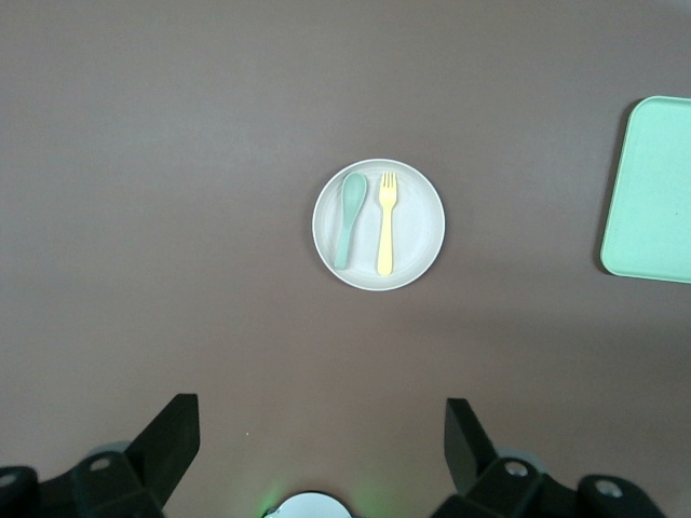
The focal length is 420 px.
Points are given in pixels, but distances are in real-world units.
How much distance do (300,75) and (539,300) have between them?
51.0cm

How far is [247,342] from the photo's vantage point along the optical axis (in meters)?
0.696

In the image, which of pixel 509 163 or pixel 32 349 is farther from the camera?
pixel 32 349

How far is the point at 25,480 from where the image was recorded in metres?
0.097

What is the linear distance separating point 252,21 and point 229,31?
37 millimetres

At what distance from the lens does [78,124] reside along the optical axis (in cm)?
64.7

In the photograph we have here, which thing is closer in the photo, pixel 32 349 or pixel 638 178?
pixel 638 178

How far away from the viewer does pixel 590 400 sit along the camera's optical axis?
0.689m

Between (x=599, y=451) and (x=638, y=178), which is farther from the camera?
(x=599, y=451)

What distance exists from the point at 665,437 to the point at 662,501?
11.8 centimetres

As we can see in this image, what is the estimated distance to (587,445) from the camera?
0.702 meters

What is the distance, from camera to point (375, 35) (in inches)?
24.01

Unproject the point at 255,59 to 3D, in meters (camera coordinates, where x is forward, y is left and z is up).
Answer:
(0.622, 0.140, 0.305)

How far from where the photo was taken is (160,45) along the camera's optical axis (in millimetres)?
623

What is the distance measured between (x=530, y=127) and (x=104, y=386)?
81.8 cm

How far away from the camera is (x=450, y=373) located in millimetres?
692

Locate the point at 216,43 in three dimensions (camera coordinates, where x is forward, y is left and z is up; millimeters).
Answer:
(620, 198, 329)
